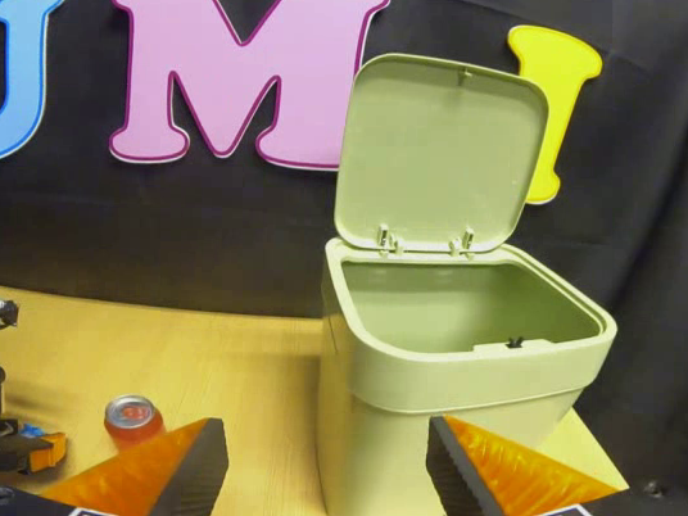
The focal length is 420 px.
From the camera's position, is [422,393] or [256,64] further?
[256,64]

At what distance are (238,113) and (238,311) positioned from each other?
0.41 metres

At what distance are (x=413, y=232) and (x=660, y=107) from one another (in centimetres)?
56.1

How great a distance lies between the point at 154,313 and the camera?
732 millimetres

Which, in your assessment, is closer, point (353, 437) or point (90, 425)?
point (353, 437)

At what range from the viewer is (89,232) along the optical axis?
1.946 feet

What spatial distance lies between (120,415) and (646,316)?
34.87 inches

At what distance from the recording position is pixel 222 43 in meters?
0.43

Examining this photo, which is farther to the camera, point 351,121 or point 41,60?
point 41,60

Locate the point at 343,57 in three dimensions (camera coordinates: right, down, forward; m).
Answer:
(0.002, -0.286, 0.462)

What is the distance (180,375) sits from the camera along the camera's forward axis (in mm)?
577

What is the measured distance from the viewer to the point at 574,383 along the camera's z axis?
25.4 centimetres

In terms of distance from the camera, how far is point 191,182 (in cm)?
54.9

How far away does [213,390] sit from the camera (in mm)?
554

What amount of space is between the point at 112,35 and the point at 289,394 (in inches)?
24.69

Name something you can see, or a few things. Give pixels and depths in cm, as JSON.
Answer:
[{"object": "bin", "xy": [453, 380], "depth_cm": 22.9}]

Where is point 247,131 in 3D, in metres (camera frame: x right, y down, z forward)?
(-0.126, -0.189, 0.510)

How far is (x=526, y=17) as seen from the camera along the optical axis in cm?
43.5
